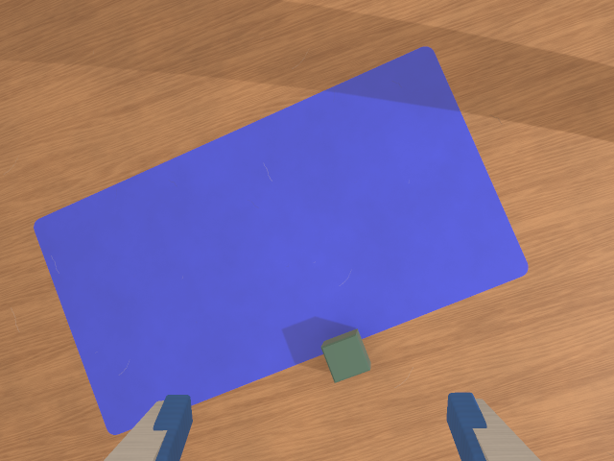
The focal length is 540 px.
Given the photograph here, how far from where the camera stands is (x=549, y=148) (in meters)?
0.457

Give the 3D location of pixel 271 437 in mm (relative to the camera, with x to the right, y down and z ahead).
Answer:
(-32, 185, 480)

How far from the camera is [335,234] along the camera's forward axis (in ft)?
1.569

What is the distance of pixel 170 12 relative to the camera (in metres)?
0.505

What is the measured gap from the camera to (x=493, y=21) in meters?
0.466

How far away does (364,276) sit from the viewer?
47.4 centimetres

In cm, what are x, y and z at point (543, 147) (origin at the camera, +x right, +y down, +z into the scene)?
(20.1, -7.1, 45.8)

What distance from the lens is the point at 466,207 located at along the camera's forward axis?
46.4cm

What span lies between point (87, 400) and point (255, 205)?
243 mm

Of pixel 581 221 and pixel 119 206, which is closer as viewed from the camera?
pixel 581 221

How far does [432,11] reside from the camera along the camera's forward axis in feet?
1.554

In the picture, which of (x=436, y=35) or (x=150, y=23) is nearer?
(x=436, y=35)

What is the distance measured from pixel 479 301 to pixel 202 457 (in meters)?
0.284

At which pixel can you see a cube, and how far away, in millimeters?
[345,355], 442 millimeters

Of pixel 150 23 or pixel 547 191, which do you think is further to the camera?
pixel 150 23

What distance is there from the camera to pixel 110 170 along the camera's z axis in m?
0.508

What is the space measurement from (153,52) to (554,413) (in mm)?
479

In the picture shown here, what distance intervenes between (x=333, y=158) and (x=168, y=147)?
0.155 metres
